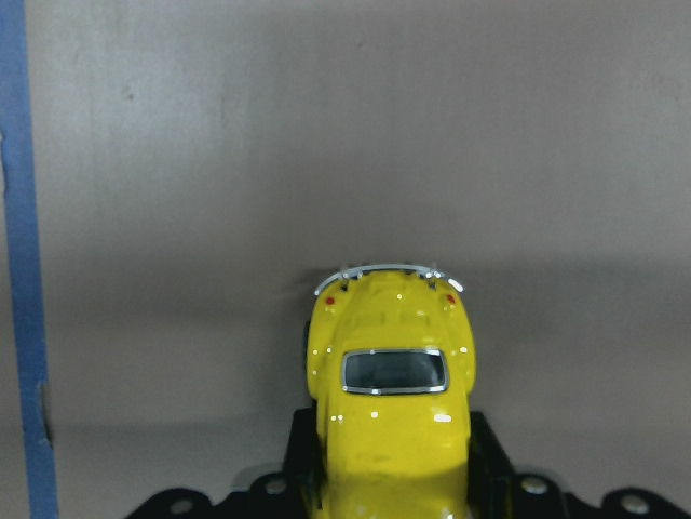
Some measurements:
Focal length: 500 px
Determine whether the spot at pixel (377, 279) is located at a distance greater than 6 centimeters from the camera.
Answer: yes
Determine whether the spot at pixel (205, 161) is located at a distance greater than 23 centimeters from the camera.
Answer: no
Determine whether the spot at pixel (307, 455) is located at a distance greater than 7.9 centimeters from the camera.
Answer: yes
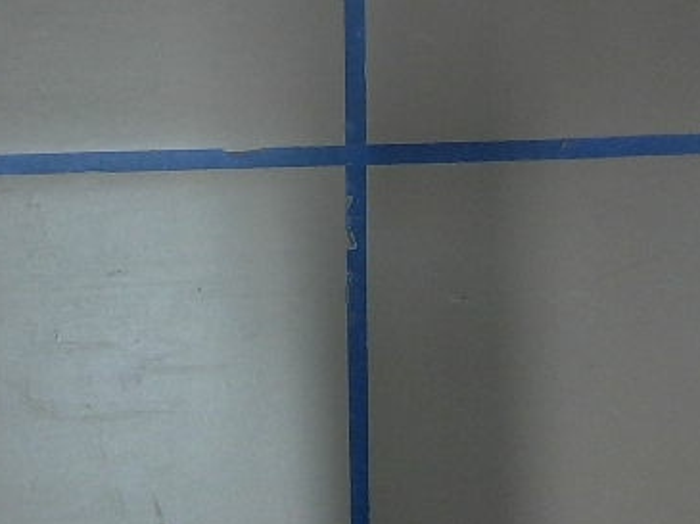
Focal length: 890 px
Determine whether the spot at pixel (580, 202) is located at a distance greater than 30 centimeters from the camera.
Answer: yes
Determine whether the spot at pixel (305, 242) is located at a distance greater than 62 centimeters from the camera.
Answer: no
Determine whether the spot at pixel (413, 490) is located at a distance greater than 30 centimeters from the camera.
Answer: yes
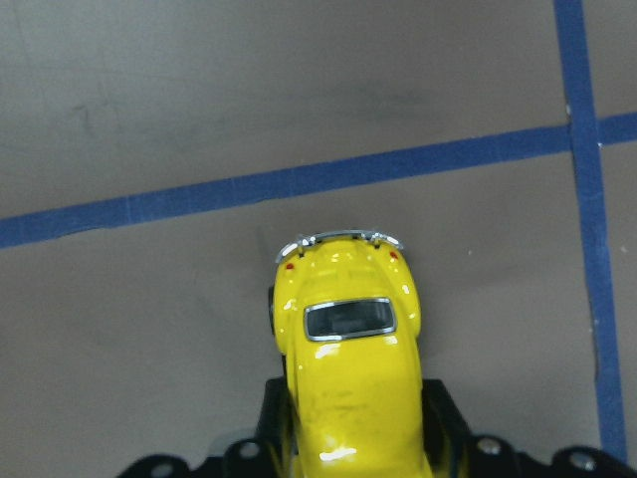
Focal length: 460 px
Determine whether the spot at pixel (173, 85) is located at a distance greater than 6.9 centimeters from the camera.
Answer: yes
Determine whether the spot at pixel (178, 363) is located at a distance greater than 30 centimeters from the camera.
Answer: no
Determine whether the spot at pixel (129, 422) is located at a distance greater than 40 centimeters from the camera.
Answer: no
